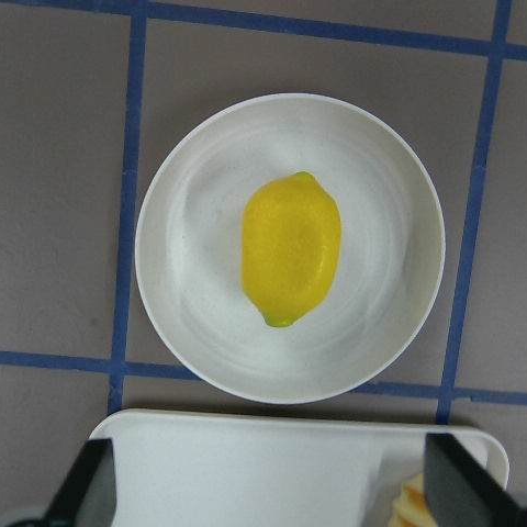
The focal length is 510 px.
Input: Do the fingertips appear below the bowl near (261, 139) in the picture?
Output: yes
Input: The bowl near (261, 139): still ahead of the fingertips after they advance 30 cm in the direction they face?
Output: no
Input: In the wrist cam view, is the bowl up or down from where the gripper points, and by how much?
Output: 11.8 cm up
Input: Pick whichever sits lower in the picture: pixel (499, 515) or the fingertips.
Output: pixel (499, 515)
